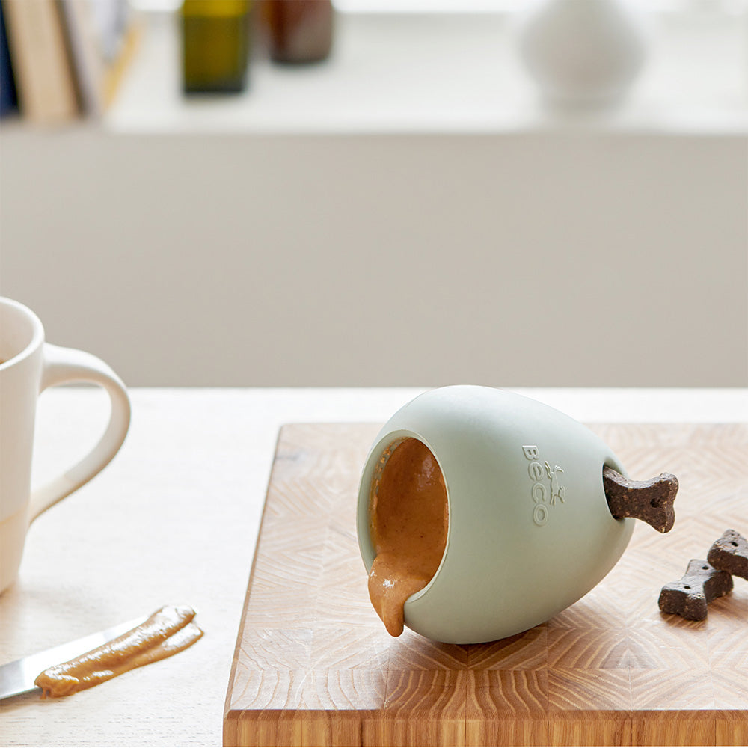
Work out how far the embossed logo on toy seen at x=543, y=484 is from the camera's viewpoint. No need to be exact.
around 55 centimeters
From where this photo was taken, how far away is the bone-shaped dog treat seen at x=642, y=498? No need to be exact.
around 56 centimeters
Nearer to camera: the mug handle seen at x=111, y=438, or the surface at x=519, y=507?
the surface at x=519, y=507
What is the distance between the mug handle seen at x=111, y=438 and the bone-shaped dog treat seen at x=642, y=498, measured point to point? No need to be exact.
around 20 centimeters
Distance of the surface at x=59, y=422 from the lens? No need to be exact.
around 76 centimeters
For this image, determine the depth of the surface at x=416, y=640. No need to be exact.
around 57 centimeters
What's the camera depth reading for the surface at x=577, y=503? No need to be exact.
around 55 centimeters
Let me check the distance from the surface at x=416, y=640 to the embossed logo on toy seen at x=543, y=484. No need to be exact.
around 7 centimeters
